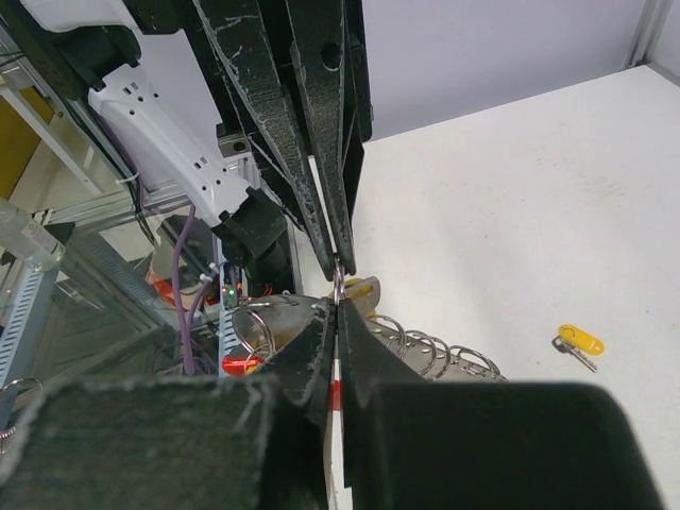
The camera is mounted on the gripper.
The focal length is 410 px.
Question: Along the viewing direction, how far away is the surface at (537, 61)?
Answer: 0.780 meters.

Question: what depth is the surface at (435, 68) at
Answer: 0.759 meters.

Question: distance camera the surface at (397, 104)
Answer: 0.803 meters.

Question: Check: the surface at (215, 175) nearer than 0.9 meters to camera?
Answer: Yes.

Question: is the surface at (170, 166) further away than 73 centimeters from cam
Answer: No.

